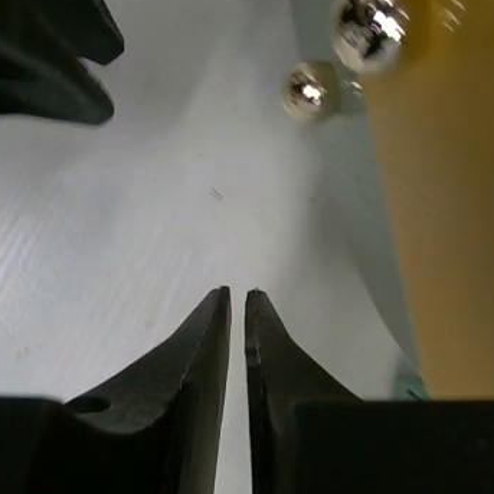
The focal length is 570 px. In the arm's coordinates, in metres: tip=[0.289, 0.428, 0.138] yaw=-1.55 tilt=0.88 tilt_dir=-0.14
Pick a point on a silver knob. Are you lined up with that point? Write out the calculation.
Silver knob: pixel (370, 22)
Going straight down, the gripper lands at: (237, 303)
Error right in the image ≈ 0.029 m
Error up in the image ≈ 0.069 m
Image right, in the arm's axes = (cos(yaw), sin(yaw)) = (cos(-1.55), sin(-1.55)) = (0.021, -1.000)
Image up, in the arm's axes = (-sin(yaw), cos(yaw)) = (1.000, 0.021)
Move = error right × image right + error up × image up = 0.029 × (0.021, -1.000) + 0.069 × (1.000, 0.021) = (0.070, -0.028) m
Target = tip + move = (0.289, 0.428) + (0.070, -0.028) = (0.359, 0.400) m
Length of the move = √(0.070² + (-0.028)²) = 0.075 m
Lined up (within 0.02 m)? 0.075 ≥ 0.02, so no
